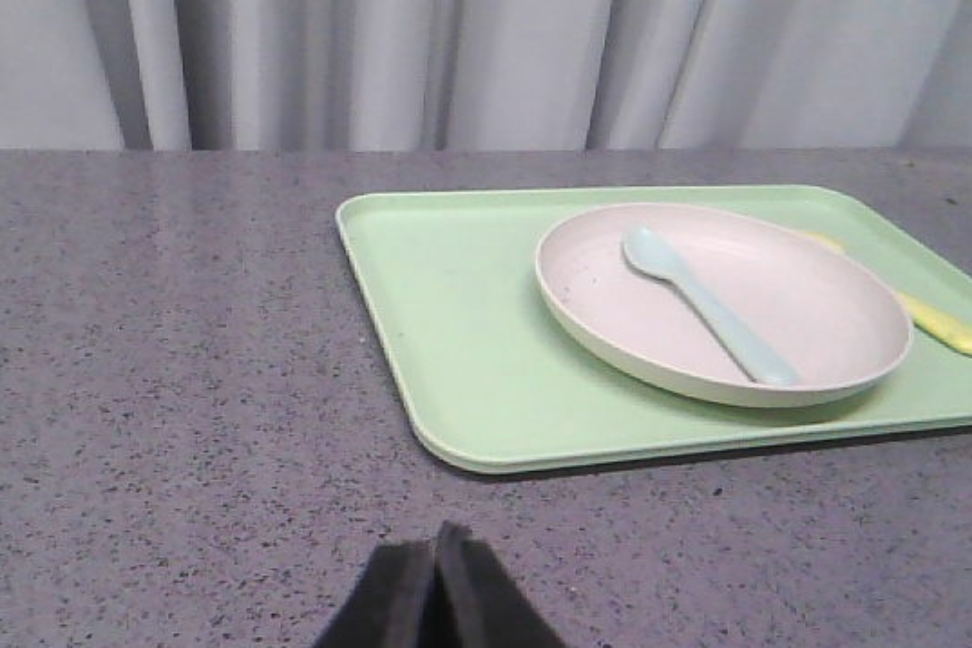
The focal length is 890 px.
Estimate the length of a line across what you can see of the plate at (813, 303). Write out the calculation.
Actual span ≈ 19.0 cm
Edges: (536, 256), (904, 357)
Span in pixels = sqrt((904 - 536)^2 + (357 - 256)^2) = 382 px
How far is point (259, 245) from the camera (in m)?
0.526
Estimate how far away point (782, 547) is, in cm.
36.0
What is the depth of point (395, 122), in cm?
66.5
